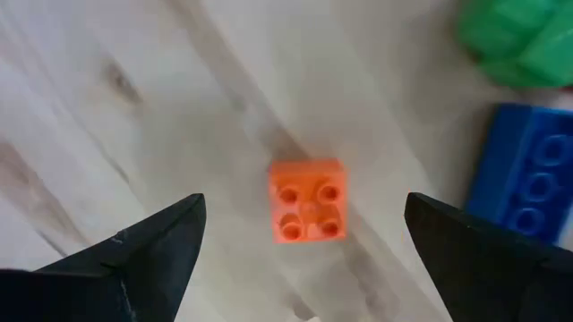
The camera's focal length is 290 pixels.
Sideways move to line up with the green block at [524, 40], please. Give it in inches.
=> Centering the tool tip on the green block at [524, 40] calls for a sideways translation of 2.9 in to the right.
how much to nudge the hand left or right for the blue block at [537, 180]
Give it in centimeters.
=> Taken left-right from the claw, the blue block at [537, 180] is located 9.8 cm to the right.
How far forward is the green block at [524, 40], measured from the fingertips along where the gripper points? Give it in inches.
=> Depth-wise, along the approach, the green block at [524, 40] lies in front of the fingers by 0.5 in.
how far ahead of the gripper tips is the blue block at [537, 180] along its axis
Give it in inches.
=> The blue block at [537, 180] lies ahead of the gripper tips, along the gripper axis, by 0.7 in.
